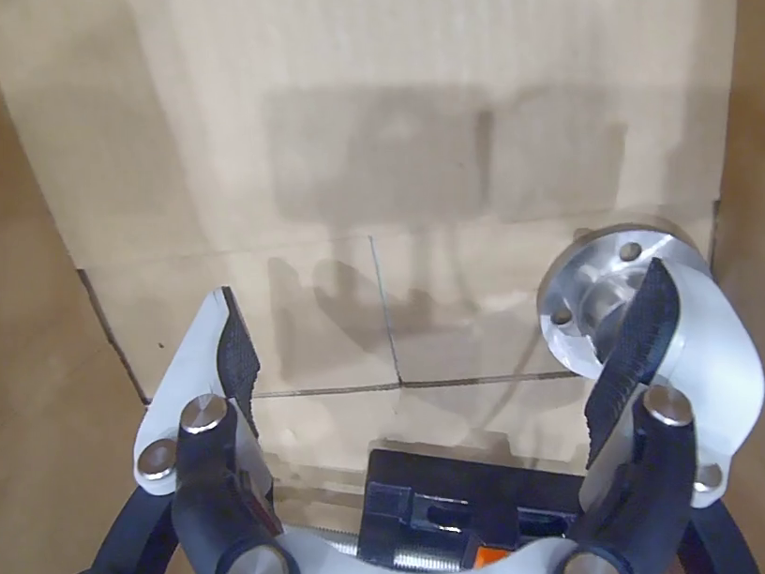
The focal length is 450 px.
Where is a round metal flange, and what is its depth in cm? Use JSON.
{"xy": [585, 292], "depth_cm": 15.2}
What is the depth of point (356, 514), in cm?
20.8
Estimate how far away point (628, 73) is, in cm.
12.7
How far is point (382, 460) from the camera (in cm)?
18.6
